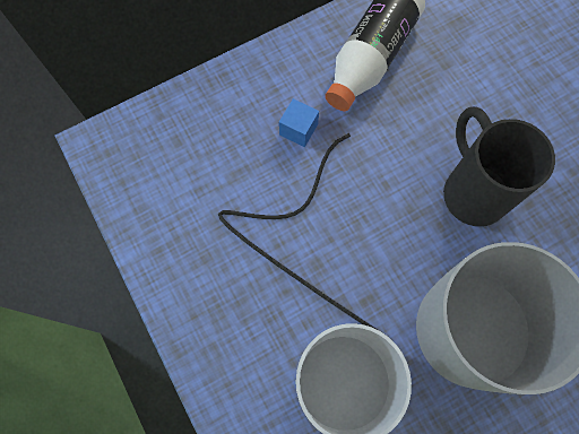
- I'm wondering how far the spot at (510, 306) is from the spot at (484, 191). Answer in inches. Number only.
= 5.1
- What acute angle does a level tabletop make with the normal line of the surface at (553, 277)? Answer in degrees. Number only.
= 1
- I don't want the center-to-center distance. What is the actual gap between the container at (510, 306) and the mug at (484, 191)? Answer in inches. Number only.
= 1.9
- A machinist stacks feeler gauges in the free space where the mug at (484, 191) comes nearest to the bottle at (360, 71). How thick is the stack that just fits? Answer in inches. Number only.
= 3.8
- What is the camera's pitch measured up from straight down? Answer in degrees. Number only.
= 17
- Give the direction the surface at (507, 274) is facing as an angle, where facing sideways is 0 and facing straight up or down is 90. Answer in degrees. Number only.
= 2
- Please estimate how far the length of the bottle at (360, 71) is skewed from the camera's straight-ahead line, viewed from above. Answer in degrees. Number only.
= 33
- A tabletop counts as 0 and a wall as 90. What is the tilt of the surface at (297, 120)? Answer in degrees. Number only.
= 0
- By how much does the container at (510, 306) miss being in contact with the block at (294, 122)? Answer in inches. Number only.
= 7.9
